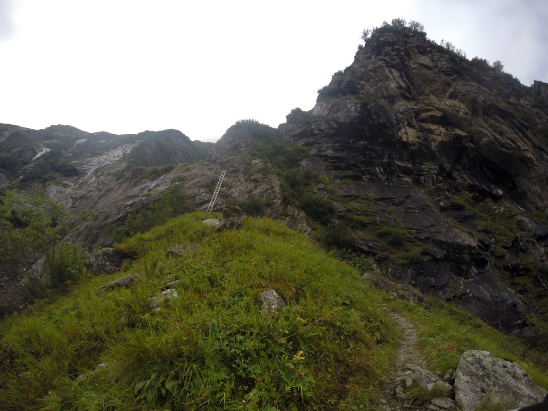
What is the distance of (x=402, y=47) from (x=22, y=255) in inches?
1668

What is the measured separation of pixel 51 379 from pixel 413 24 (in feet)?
170

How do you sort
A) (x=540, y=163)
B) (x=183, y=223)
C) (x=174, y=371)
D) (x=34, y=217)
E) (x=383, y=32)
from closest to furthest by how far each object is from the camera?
(x=174, y=371) → (x=34, y=217) → (x=183, y=223) → (x=540, y=163) → (x=383, y=32)

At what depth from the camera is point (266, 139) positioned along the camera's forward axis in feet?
90.8

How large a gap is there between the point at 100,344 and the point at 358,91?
34.2 metres

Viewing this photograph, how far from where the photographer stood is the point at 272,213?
15492 millimetres

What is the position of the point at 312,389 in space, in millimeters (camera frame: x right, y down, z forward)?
(428, 2041, 2711)

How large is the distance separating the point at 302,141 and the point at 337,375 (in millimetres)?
25797

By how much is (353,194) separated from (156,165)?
2730 cm

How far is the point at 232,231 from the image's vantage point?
680cm

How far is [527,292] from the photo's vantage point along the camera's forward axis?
49.0 feet

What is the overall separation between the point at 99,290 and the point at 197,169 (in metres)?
18.8

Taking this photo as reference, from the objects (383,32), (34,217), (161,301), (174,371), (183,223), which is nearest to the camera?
(174,371)

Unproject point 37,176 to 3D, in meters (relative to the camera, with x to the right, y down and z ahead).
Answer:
(-29.55, -3.68, 30.47)

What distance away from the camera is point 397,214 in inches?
711

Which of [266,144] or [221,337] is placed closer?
[221,337]

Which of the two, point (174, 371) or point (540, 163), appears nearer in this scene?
point (174, 371)

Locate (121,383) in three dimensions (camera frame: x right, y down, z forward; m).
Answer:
(-1.62, 1.89, 2.60)

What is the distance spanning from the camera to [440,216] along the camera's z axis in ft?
58.4

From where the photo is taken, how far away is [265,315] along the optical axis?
11.5 ft

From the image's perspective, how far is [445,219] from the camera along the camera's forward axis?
57.3 feet

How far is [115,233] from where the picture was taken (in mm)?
12336

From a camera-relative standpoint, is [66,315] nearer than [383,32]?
Yes
